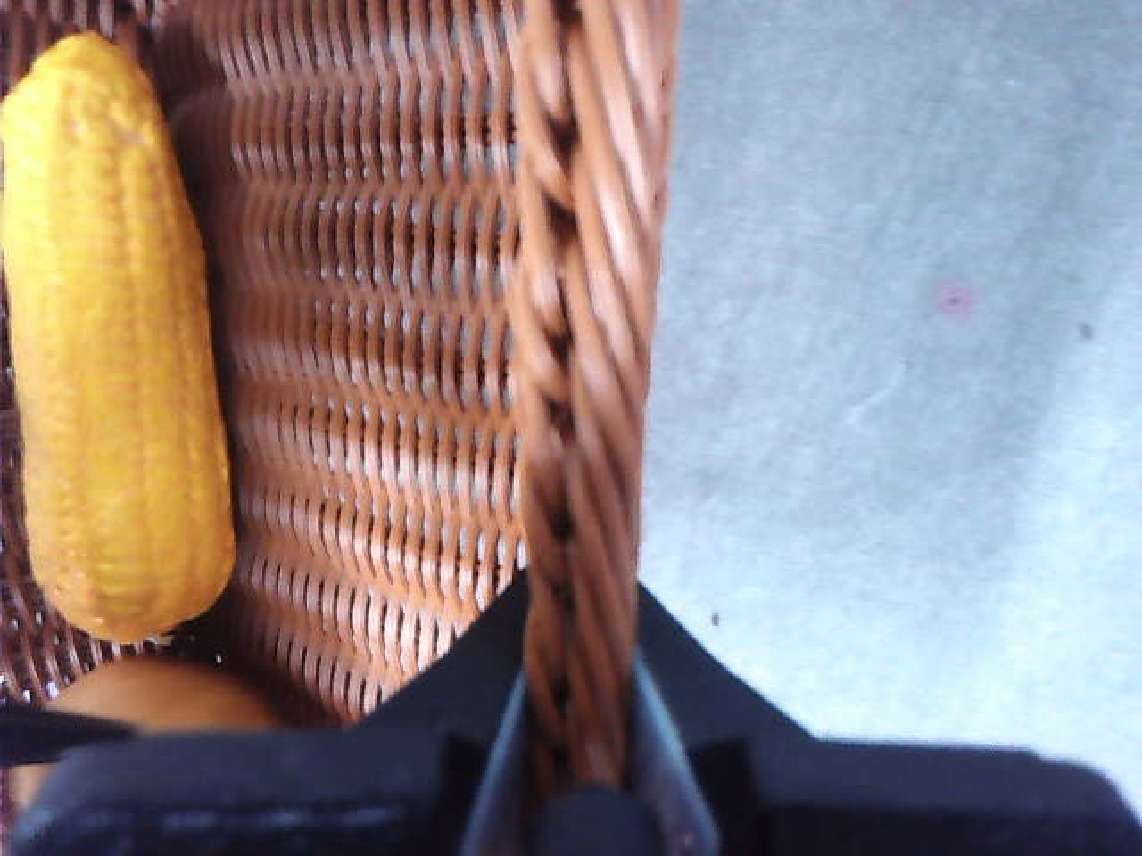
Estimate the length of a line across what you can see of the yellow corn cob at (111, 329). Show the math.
Real size ≈ 14.0 cm
Opposite edges: (85, 34), (139, 636)
Apparent size = √((139 − 85)² + (636 − 34)²) = 604 px
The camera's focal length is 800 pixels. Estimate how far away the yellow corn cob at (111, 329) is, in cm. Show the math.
Distance from the camera = focal length × real size / apparent size = 800 × 14.0 / 604 = 18.5 cm
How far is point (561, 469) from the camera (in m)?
0.090
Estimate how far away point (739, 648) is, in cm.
29.0
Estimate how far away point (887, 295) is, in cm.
25.6
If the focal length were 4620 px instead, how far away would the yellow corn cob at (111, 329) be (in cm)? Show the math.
Distance from the camera = focal length × real size / apparent size = 4620 × 14.0 / 604 = 107.1 cm
